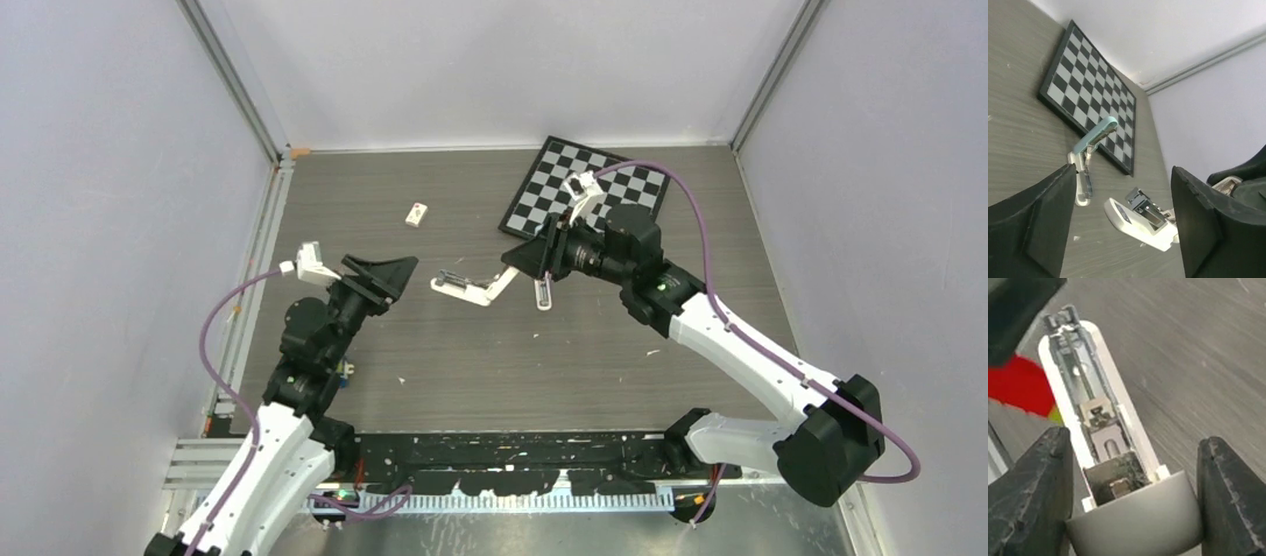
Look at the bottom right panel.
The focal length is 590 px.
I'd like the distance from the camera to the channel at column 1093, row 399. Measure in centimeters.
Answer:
It's about 14.1 centimeters away.
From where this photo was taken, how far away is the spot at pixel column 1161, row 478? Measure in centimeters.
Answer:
Approximately 13.1 centimeters.
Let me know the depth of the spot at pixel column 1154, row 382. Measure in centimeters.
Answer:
Roughly 54.6 centimeters.
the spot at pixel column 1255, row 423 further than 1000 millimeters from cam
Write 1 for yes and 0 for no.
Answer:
0
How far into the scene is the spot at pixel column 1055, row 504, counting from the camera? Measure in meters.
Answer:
About 0.112 meters.
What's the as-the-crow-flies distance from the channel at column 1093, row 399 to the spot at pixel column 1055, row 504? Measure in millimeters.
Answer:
Approximately 37 millimeters.
